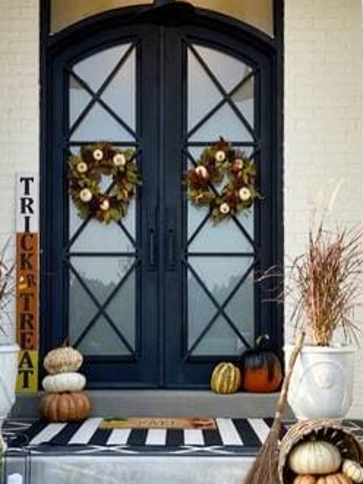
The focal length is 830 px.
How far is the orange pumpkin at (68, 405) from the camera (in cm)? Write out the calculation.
Edge pixels: (40, 408), (91, 405)
True span ≈ 28.6 cm
Span in pixels = √((91 − 40)² + (408 − 405)²) = 51 px
Distance = focal length × true span ÷ span in pixels = 830 × 28.6 ÷ 51 = 465.5 cm
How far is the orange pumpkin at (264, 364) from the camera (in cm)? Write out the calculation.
Edge pixels: (263, 334), (263, 394)
True span ≈ 35.1 cm
Span in pixels = 394 − 334 = 60 px
Distance = focal length × true span ÷ span in pixels = 830 × 35.1 ÷ 60 = 485.6 cm
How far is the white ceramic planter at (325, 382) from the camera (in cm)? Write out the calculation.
Edge pixels: (319, 345), (319, 420)
True span ≈ 32.0 cm
Span in pixels = 420 − 345 = 75 px
Distance = focal length × true span ÷ span in pixels = 830 × 32.0 ÷ 75 = 354.1 cm
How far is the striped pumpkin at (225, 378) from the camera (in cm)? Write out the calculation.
Edge pixels: (225, 361), (225, 395)
True span ≈ 19.9 cm
Span in pixels = 395 − 361 = 34 px
Distance = focal length × true span ÷ span in pixels = 830 × 19.9 ÷ 34 = 485.8 cm
